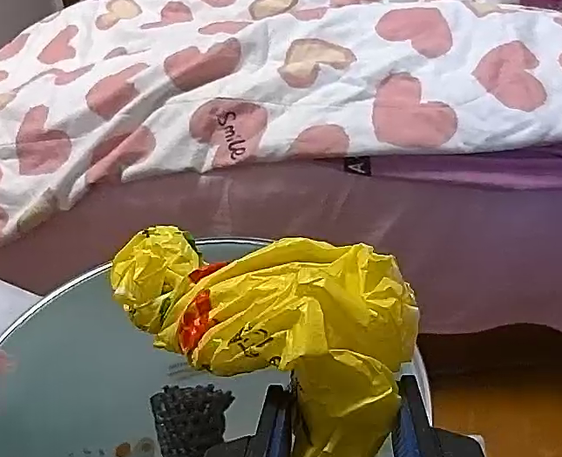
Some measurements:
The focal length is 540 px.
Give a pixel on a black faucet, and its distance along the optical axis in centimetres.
I don't see the black faucet anywhere in the frame.
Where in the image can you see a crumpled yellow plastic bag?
(x=289, y=319)
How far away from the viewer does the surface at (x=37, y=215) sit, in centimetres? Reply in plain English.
That's 75.3 cm.
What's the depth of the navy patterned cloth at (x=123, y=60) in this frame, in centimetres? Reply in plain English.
There isn't a navy patterned cloth in this view.
